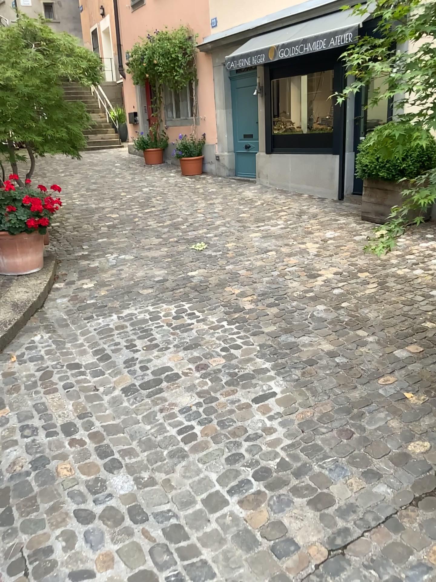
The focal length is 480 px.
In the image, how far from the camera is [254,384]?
2.81 meters

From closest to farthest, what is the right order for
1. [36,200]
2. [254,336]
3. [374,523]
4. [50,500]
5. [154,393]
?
[374,523] → [50,500] → [154,393] → [254,336] → [36,200]

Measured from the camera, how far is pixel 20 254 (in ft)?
14.5

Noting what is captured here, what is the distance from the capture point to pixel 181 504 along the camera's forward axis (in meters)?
2.00

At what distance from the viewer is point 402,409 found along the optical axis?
2.51m

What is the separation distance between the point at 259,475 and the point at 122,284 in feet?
8.69

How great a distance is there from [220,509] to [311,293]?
2.35 metres

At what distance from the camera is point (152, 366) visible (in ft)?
10.0

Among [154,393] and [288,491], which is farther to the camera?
[154,393]

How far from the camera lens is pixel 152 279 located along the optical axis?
4500mm

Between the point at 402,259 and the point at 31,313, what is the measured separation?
11.3 feet

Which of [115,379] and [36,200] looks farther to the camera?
[36,200]

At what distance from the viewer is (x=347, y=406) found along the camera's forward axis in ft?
8.39

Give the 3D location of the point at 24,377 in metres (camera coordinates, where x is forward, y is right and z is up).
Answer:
(2.94, -1.17, -0.56)

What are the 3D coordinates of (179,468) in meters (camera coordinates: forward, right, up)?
(2.20, -0.17, -0.83)

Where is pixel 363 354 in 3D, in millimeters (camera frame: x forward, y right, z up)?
(3053, 923, -441)

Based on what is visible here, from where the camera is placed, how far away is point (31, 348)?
10.9ft

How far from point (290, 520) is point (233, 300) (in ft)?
7.29

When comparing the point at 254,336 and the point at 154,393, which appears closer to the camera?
the point at 154,393

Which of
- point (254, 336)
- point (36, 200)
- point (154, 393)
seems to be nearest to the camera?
point (154, 393)

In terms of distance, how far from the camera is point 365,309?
3.68 metres

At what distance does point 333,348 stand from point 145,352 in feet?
4.07

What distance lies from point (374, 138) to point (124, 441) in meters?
1.79
